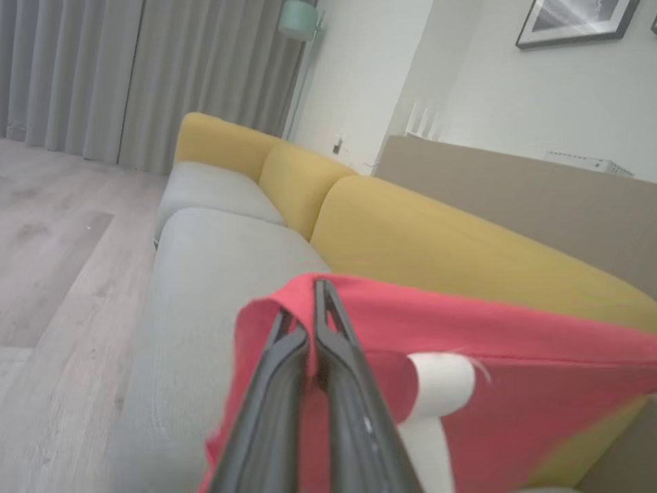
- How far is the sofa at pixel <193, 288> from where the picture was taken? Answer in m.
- 0.747 m
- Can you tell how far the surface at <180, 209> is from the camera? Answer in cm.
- 141.9 cm
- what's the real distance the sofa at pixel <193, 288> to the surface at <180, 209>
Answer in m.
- 0.793 m
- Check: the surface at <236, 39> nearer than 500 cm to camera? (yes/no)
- yes
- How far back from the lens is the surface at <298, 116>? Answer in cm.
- 307.6 cm
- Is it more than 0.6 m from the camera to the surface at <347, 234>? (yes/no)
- yes
